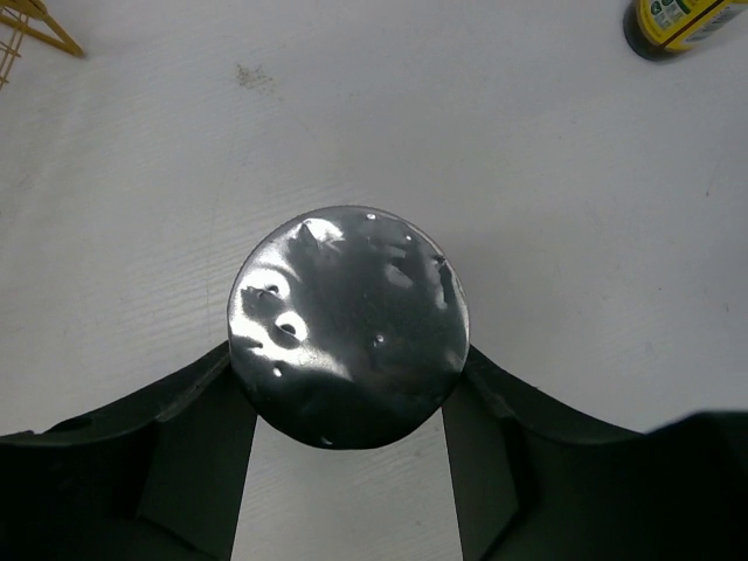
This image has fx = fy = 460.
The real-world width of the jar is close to 5 centimetres.
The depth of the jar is 10 centimetres.
